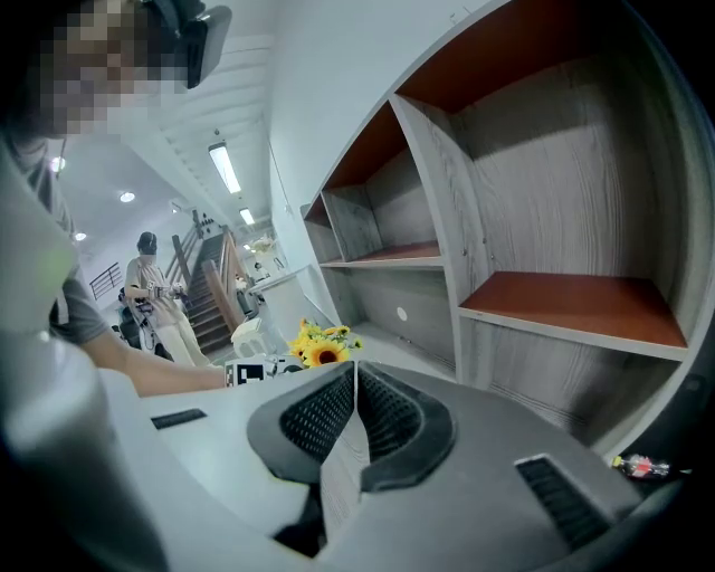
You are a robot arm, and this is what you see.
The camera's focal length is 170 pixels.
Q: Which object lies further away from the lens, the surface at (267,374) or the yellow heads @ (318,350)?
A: the yellow heads @ (318,350)
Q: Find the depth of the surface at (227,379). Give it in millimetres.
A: 239 mm
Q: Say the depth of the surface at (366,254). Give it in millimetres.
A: 346 mm
